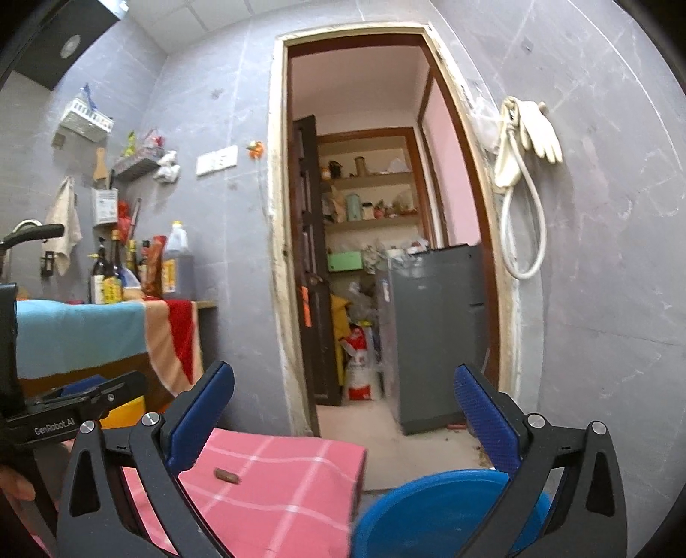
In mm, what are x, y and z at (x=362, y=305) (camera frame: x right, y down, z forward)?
(149, 128, 1749)

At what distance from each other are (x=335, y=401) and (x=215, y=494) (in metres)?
1.438

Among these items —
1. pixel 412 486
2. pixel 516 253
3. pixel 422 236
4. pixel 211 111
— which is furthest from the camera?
pixel 422 236

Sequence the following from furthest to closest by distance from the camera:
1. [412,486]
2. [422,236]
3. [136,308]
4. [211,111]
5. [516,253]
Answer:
[422,236] → [211,111] → [516,253] → [136,308] → [412,486]

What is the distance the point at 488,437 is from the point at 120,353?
61.3cm

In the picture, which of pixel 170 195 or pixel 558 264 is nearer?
pixel 558 264

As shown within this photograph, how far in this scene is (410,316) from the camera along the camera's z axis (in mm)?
1098

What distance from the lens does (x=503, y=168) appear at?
1.922 ft

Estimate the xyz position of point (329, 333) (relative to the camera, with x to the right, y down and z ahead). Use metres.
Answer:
(-0.065, 0.289, 1.602)

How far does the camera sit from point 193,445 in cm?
6.8

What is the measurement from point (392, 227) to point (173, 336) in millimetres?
1807

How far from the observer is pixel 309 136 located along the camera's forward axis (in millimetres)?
1642

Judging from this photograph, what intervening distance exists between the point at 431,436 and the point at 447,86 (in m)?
1.553

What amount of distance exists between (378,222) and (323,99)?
1.156 meters

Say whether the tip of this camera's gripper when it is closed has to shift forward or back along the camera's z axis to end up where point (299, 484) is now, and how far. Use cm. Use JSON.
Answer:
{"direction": "forward", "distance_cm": 11.8}

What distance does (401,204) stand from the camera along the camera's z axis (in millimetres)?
2059

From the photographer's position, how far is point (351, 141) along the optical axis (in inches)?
80.04

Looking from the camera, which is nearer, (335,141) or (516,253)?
(516,253)

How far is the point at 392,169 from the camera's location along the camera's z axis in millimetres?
1997

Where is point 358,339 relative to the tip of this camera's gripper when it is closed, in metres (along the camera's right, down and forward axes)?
(0.111, 0.301, 1.526)

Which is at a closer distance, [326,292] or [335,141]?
[326,292]

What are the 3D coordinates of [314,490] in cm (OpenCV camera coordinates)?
(-3.1, 23.6, 23.6)

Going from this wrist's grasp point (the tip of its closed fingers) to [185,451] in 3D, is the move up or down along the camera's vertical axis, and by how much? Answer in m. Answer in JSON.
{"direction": "down", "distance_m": 0.017}

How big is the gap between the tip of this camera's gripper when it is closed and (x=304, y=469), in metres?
0.258

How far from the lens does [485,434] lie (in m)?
0.075

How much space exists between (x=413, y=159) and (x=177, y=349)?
2089mm

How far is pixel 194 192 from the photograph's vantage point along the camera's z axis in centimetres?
81.4
